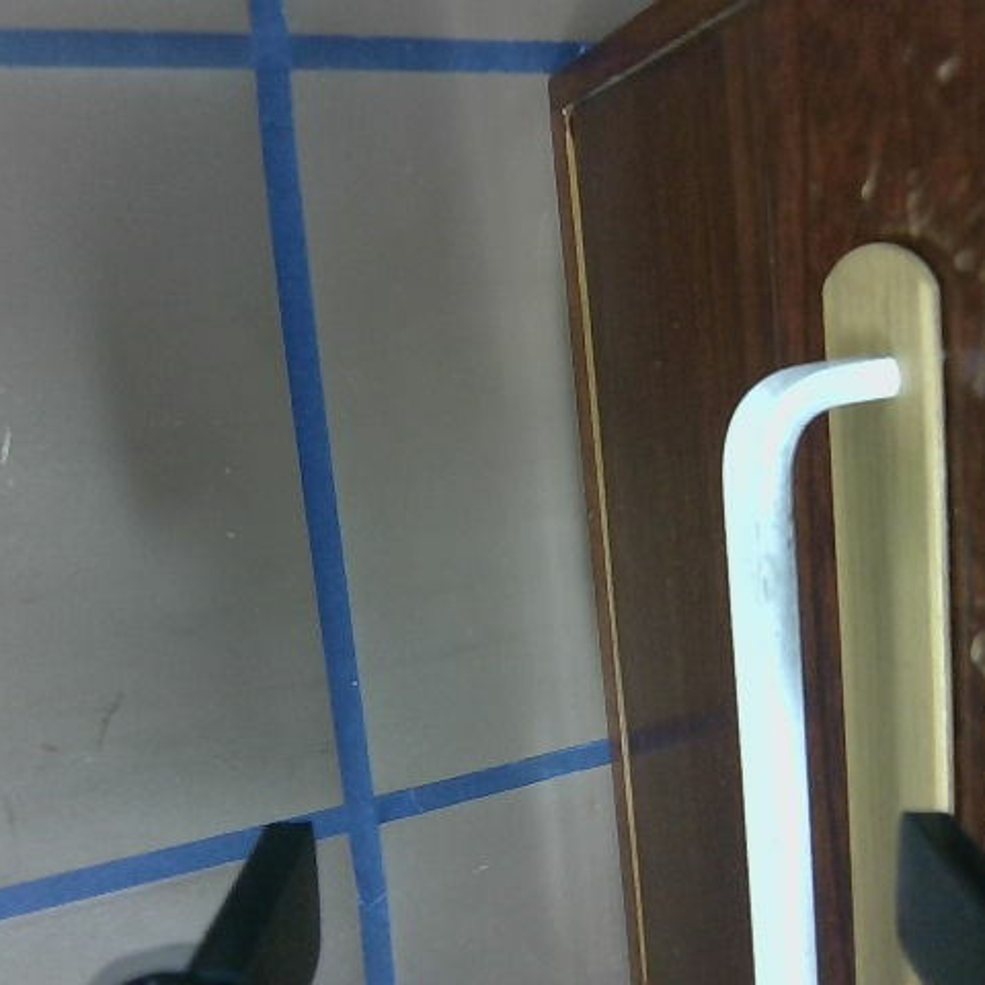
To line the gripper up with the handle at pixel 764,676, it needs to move three centimetres right.
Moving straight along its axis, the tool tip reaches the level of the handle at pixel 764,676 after two centimetres.
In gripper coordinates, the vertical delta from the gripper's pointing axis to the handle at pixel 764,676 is two centimetres up.
